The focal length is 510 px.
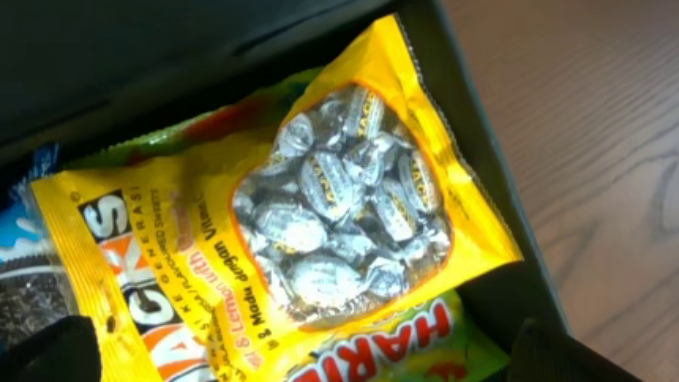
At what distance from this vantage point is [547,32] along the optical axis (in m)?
0.312

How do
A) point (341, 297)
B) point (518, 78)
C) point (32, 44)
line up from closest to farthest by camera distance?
point (32, 44), point (341, 297), point (518, 78)

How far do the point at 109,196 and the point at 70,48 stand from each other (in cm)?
4.9

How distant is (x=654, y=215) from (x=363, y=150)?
0.258m

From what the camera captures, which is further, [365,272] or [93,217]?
[365,272]

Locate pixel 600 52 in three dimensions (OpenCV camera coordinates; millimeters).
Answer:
(165, -88, 332)

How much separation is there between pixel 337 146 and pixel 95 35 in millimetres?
89

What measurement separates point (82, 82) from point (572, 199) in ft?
0.938

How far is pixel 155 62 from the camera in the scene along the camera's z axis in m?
0.140

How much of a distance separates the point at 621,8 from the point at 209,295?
1.057 feet

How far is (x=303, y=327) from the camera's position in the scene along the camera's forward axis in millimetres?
178

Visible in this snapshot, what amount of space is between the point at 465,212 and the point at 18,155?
6.06 inches

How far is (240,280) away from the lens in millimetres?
170

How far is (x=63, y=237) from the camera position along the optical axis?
0.152 metres

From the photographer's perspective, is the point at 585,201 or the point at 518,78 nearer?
the point at 518,78

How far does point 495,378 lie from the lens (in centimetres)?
24.5

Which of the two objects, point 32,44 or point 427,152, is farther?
point 427,152

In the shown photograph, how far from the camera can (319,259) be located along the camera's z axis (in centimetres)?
18.2

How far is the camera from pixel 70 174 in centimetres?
15.9

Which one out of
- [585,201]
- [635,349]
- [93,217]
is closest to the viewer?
[93,217]

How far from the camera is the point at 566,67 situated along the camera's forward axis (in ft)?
1.048

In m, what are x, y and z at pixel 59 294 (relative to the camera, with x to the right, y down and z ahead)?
(-0.086, 0.032, 0.152)

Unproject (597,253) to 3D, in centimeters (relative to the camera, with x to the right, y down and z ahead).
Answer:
(16.0, 3.8, 33.3)
